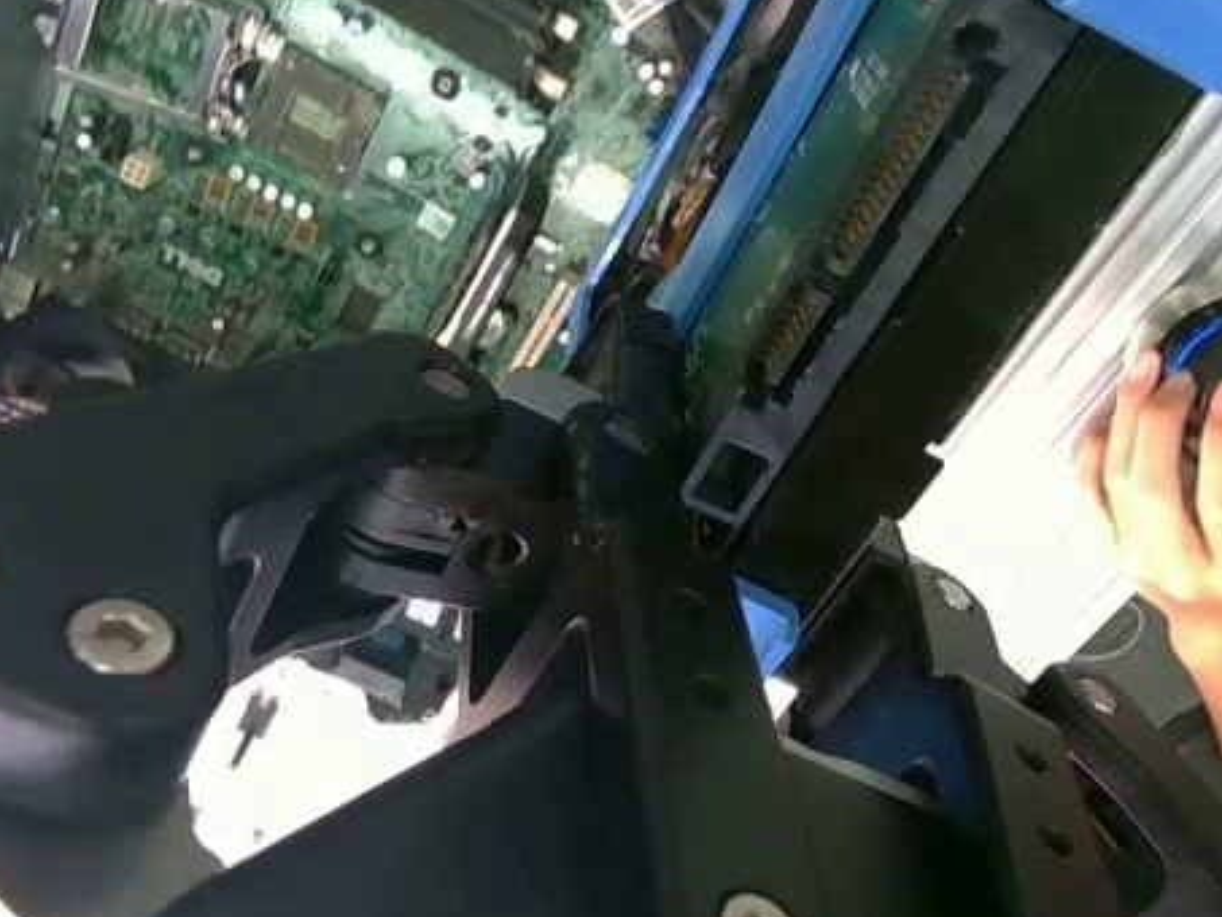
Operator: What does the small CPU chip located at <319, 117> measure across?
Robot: Around 4.2 cm
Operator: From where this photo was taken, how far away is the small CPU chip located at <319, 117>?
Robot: Around 41.2 cm
